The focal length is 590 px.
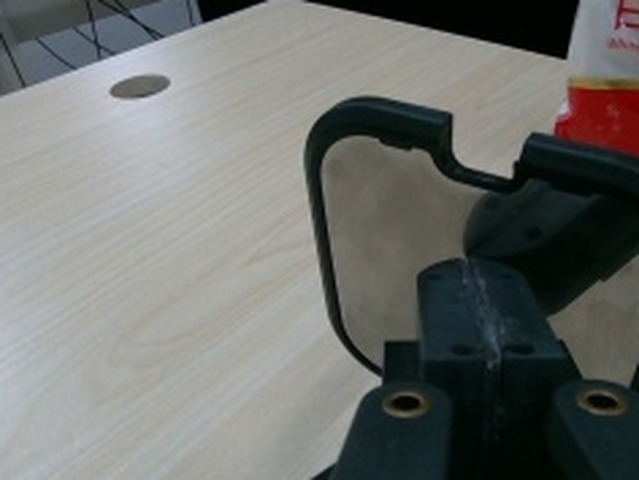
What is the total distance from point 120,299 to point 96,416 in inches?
2.89

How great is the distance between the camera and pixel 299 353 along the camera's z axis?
0.915 ft

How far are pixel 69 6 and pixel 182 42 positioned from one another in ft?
3.859

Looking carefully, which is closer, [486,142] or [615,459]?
[615,459]

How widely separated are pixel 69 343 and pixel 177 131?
214mm

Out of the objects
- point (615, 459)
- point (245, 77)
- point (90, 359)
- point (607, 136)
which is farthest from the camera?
point (245, 77)

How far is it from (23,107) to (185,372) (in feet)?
1.148

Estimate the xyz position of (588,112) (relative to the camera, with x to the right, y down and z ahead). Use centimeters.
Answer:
(16.4, -7.8, 34.0)

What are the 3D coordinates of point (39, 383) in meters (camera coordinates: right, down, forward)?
(-0.124, 0.065, 0.285)

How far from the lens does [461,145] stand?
0.417 meters

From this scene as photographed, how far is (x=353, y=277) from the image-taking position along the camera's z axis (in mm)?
126

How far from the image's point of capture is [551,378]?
0.233 feet

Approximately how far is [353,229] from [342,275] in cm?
1.1

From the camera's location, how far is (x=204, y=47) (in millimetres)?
614

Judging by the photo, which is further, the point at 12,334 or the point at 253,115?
the point at 253,115

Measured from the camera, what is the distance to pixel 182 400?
266mm

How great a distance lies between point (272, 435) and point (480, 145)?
26.3 centimetres

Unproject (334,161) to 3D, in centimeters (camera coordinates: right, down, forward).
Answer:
(0.3, -1.5, 11.8)

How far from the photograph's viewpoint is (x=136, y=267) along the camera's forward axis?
34.5 cm

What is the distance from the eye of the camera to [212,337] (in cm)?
29.5

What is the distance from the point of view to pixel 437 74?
1.703 ft

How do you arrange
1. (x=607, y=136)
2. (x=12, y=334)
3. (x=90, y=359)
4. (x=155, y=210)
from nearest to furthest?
1. (x=90, y=359)
2. (x=12, y=334)
3. (x=607, y=136)
4. (x=155, y=210)

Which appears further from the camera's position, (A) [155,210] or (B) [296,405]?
(A) [155,210]
